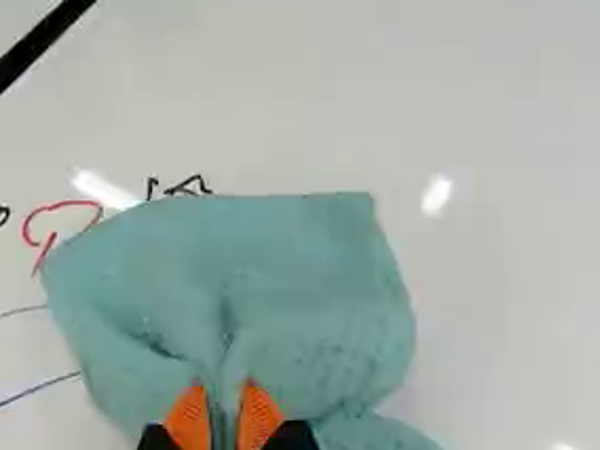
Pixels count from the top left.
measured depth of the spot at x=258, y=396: 15.7 centimeters
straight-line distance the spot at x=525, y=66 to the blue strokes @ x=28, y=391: 37.1 centimeters
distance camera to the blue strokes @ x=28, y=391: 21.9 centimeters
